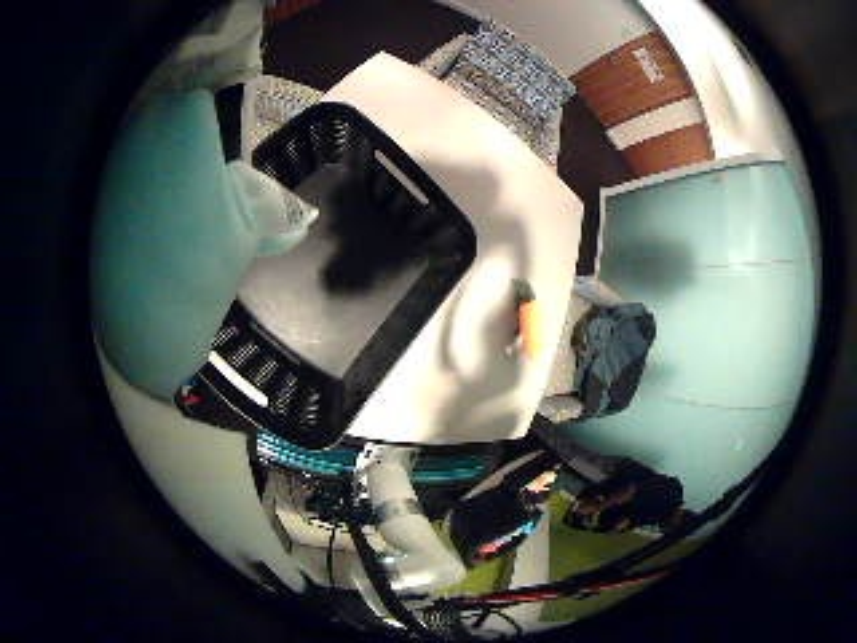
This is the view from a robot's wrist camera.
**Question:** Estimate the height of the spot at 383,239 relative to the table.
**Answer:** 0.000 m

